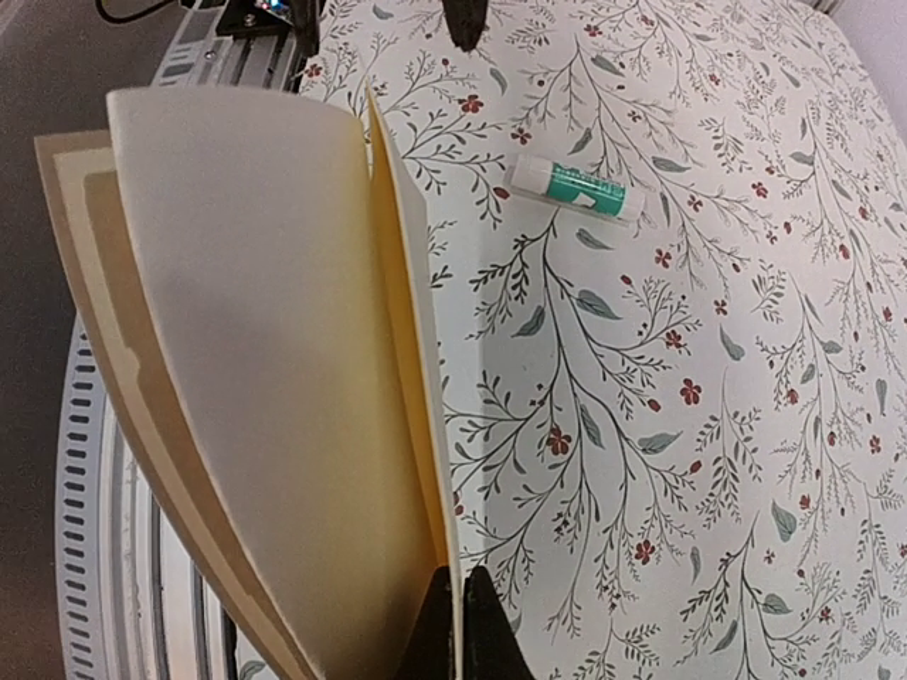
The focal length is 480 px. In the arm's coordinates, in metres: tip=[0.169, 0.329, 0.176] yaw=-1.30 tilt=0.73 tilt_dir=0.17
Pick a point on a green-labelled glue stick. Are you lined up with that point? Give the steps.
Green-labelled glue stick: at (536, 176)
Where the gripper would land if lowered straight down: (433, 519)
Offset right in the picture ≈ 0.067 m
Offset up in the picture ≈ 0.204 m
Picture right, in the arm's axes = (cos(yaw), sin(yaw)) = (cos(-1.30), sin(-1.30)) = (0.267, -0.964)
Picture up, in the arm's axes = (-sin(yaw), cos(yaw)) = (0.964, 0.267)
Move = offset right · picture right + offset up · picture up = 0.067 · (0.267, -0.964) + 0.204 · (0.964, 0.267) = (0.215, -0.010) m
Goal = tip + move = (0.169, 0.329) + (0.215, -0.010) = (0.384, 0.319) m
Length of the move = √(0.215² + (-0.010)²) = 0.215 m
Lined up (within 0.02 m)? 0.215 ≥ 0.02, so no
